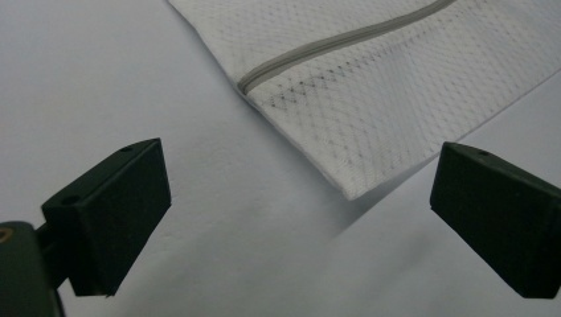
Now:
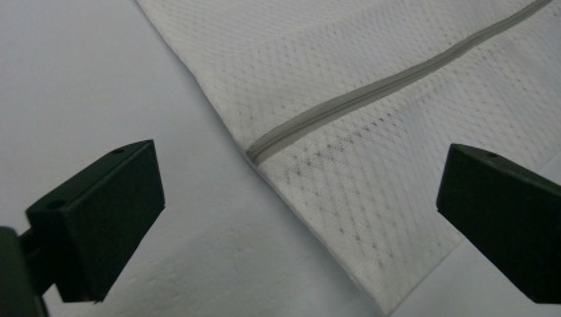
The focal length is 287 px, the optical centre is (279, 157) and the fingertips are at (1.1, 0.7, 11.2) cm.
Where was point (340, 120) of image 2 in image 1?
[323, 57]
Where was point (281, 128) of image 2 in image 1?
[268, 63]
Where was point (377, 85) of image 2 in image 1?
[361, 31]
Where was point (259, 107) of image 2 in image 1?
[250, 49]
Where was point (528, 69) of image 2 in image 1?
[513, 15]
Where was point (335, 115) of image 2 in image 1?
[318, 53]
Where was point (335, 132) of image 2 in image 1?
[317, 65]
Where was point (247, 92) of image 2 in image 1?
[240, 39]
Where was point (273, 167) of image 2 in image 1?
[259, 93]
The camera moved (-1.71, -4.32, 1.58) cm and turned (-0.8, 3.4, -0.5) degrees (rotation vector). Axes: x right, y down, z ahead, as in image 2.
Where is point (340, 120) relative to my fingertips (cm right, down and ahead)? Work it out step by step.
Same point in image 1: (323, 57)
Lens distortion: small
Corrected for the turn = (323, 57) rotated by (0.8, -3.4, 0.5) degrees = (307, 54)
Disparity in y = 54 − 120 = -66 px
Pixels from centre = 54 − 157 = -103 px
Depth = (focal length × move down − pixels from centre × move ahead) / disparity = (287 × (-4.32) − (-103) × 1.58) / (-66) = (-1239.84 − (-162.74)) / (-66) = -1077.1 / (-66) = 16.3 cm
Right of the camera = (x − centre x) × depth / focal length = (340 − 279) × 16.3 / 287 = 3.5 cm
Down from the camera = (y − centre y) × depth / focal length = (120 − 157) × 16.3 / 287 = -2.1 cm
From the fingertips = (right, down, depth) − fingertips = (3.5, -2.1, 16.3) − (1.1, 0.7, 11.2) = (2.4, -2.8, 5.1) cm
Would closing now pinch that exact spot? no
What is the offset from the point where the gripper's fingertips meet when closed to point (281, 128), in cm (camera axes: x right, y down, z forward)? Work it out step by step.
Same point in image 1: (268, 63)
Lens distortion: small
Corrected for the turn = (268, 63) rotated by (0.8, -3.4, 0.5) degrees = (252, 58)
Disparity in y = 58 − 128 = -70 px
Pixels from centre = 58 − 157 = -99 px
Depth = (focal length × move down − pixels from centre × move ahead) / disparity = (287 × (-4.32) − (-99) × 1.58) / (-70) = (-1239.84 − (-156.42)) / (-70) = -1083.42 / (-70) = 15.5 cm
Right of the camera = (x − centre x) × depth / focal length = (281 − 279) × 15.5 / 287 = 0.1 cm
Down from the camera = (y − centre y) × depth / focal length = (128 − 157) × 15.5 / 287 = -1.6 cm
From the fingertips = (right, down, depth) − fingertips = (0.1, -1.6, 15.5) − (1.1, 0.7, 11.2) = (-1.0, -2.3, 4.3) cm
Would closing now pinch that exact spot? no
